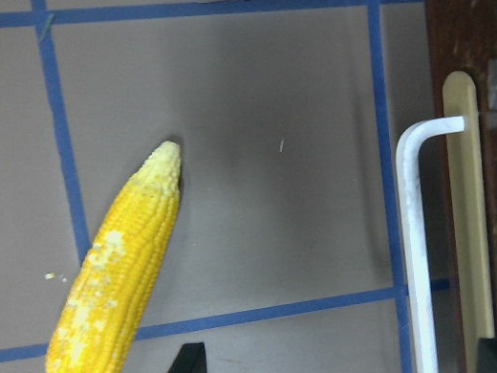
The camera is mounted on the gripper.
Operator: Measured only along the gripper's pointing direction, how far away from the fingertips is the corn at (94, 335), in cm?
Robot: roughly 12.5 cm
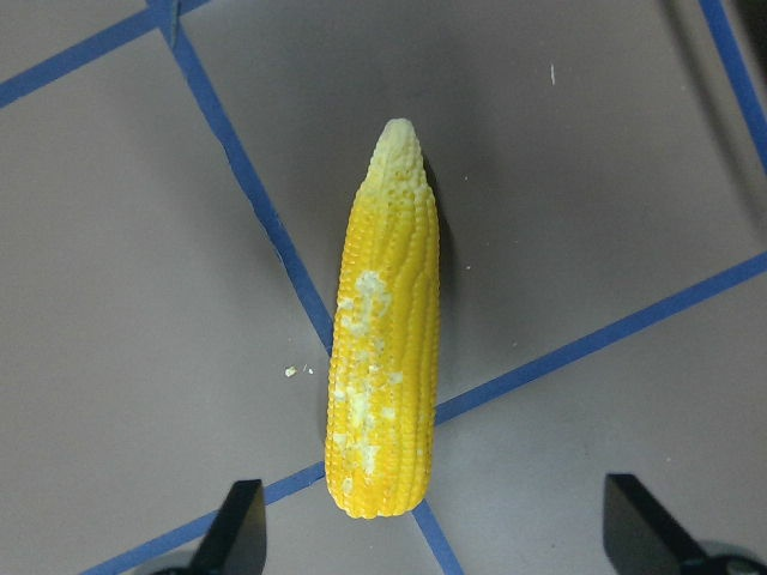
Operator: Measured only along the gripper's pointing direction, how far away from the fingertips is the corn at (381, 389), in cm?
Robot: roughly 8.4 cm
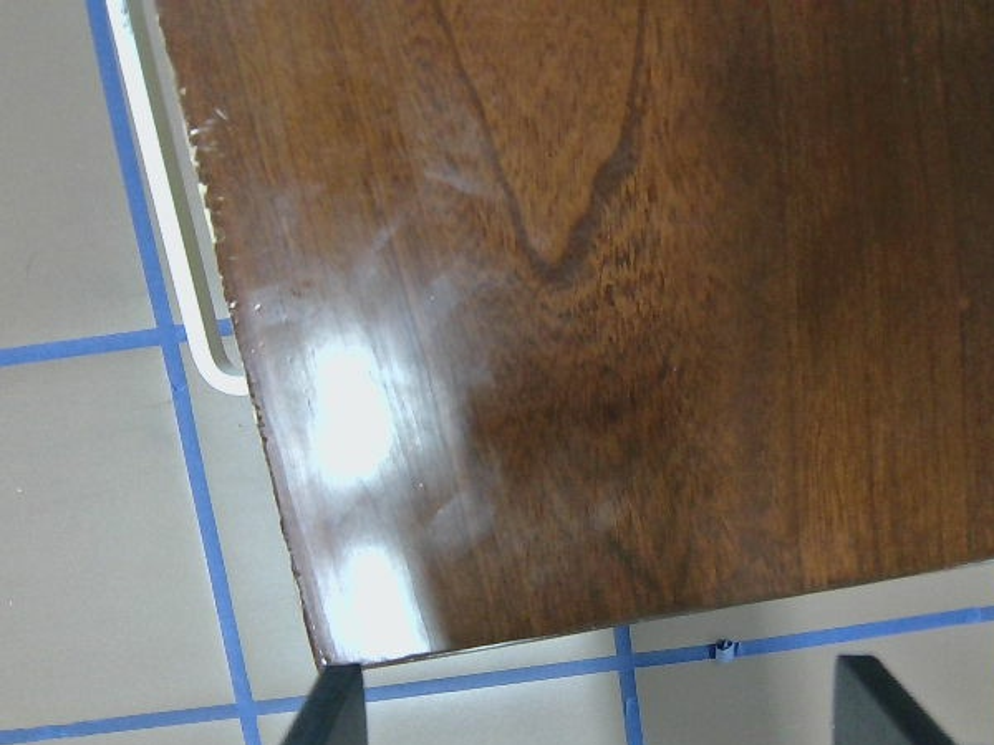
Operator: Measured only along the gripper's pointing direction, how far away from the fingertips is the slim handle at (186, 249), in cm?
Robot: roughly 13.5 cm
